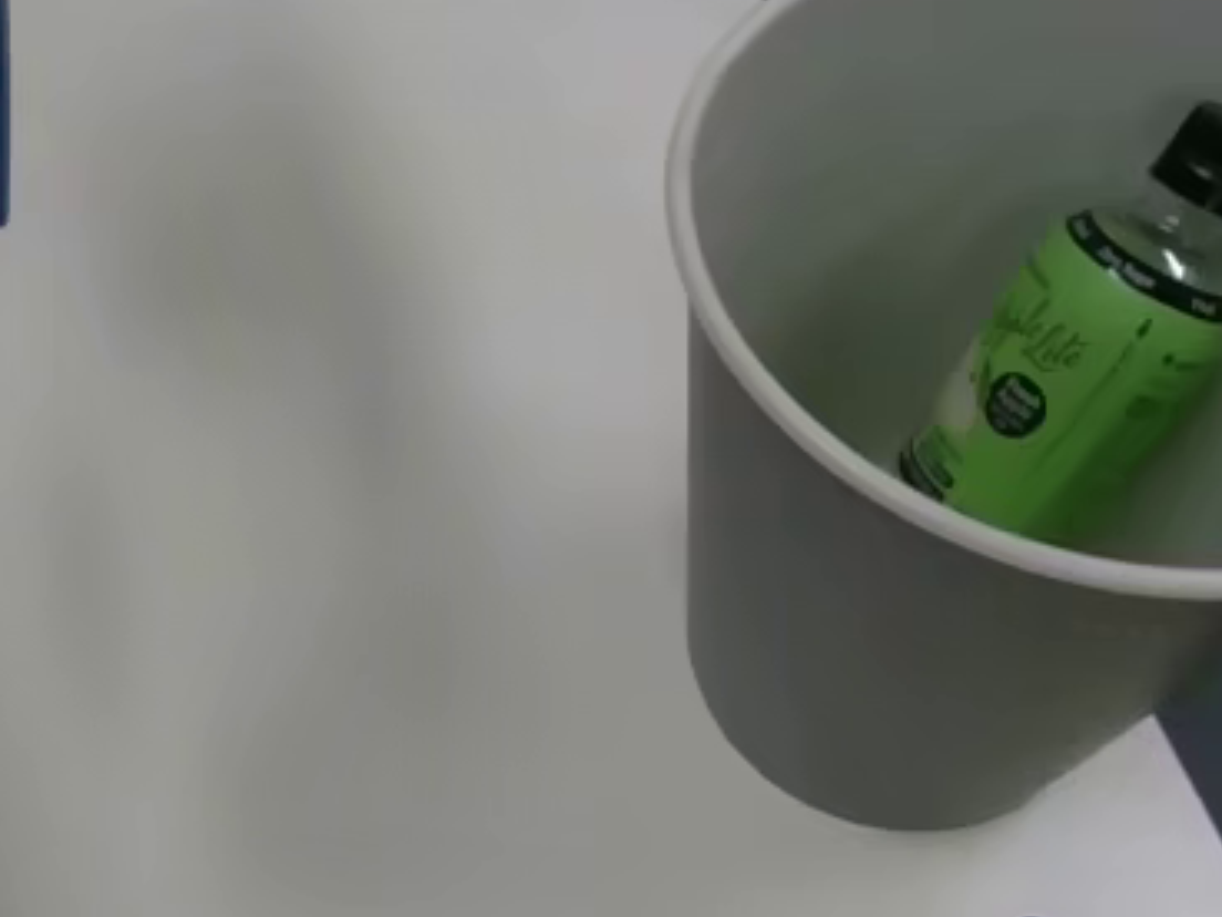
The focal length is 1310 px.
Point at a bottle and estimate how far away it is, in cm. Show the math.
Pixel: (1087, 360)
Endpoints: (1026, 259), (1204, 387)
Apparent span = sqrt((1204 - 1026)**2 + (387 - 259)**2) = 219 px
True span ~ 6.5 cm
Distance = focal length * true span / apparent span = 1310 * 6.5 / 219 = 38.9 cm
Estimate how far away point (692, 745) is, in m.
0.49
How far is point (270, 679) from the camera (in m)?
0.51
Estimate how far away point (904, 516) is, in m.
0.27
